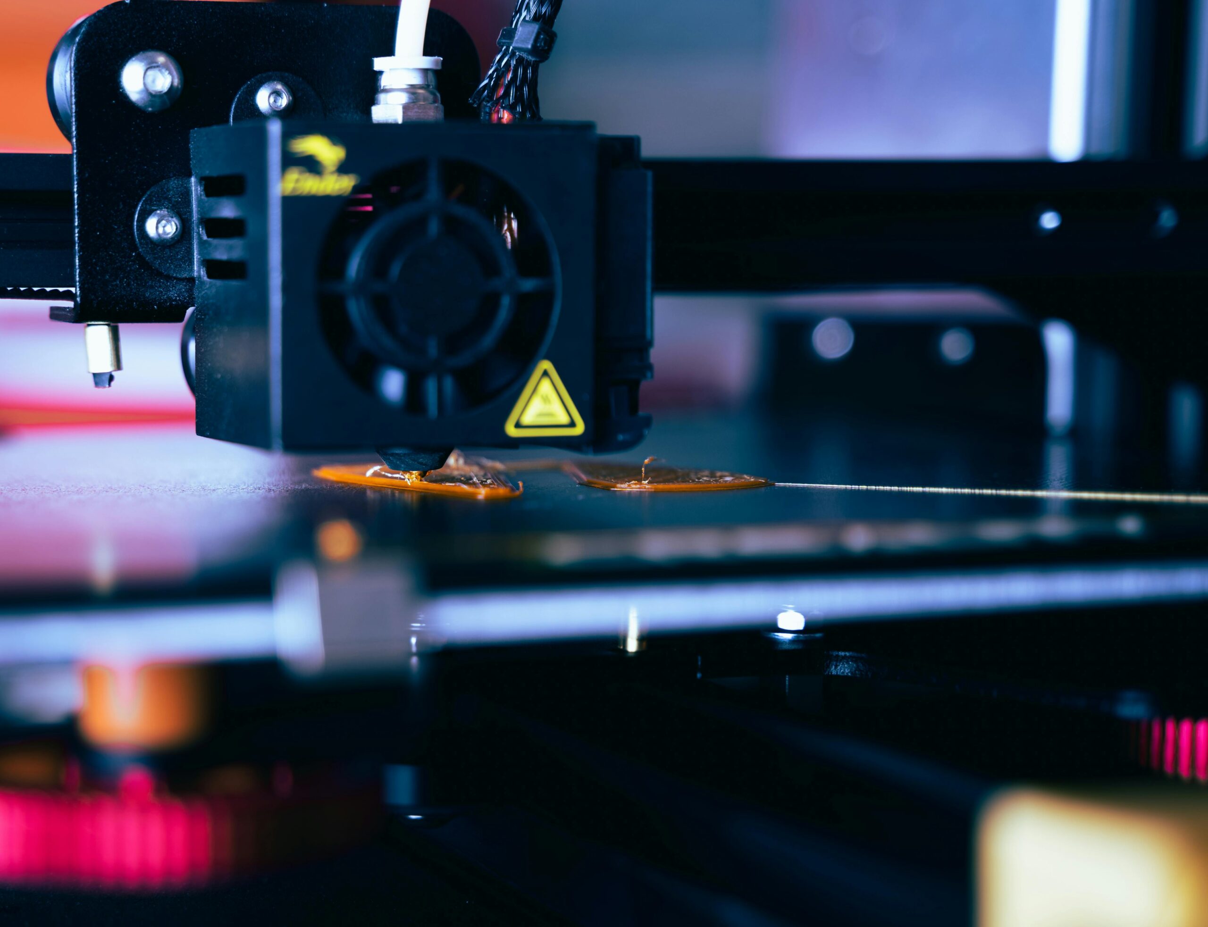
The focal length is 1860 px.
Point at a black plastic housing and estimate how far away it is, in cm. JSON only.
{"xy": [301, 286], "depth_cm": 25.7}
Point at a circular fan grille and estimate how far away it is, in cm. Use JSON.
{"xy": [439, 286], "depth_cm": 26.1}
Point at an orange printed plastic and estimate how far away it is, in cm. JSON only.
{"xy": [432, 480], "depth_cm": 30.6}
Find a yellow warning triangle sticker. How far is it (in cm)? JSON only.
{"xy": [544, 408], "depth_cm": 27.1}
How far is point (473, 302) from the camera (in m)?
0.26
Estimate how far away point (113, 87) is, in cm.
30.0
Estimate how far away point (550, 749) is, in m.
0.29
